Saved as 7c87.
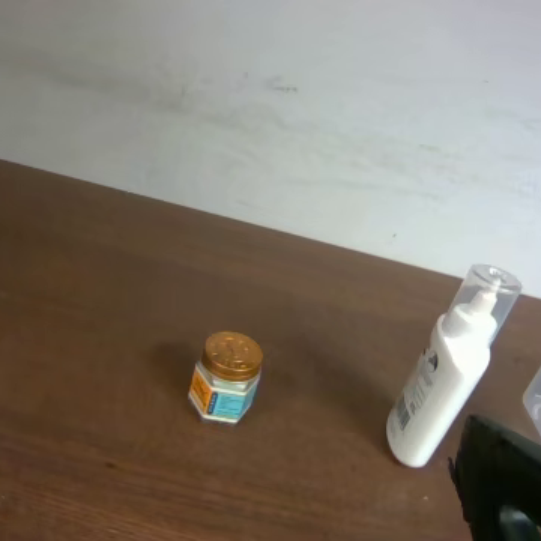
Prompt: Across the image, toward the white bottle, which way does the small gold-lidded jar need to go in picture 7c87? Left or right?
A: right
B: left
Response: A: right

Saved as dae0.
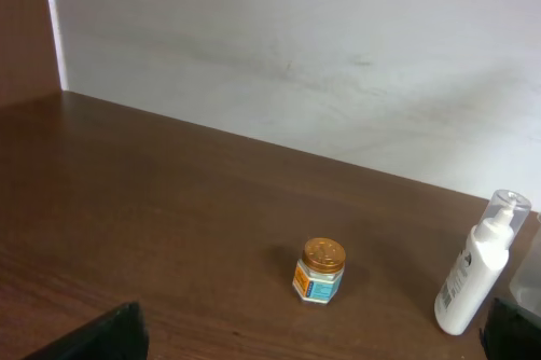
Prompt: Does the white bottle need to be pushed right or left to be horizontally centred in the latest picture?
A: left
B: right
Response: A: left

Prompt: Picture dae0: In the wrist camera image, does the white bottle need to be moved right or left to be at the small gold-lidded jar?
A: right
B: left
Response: B: left

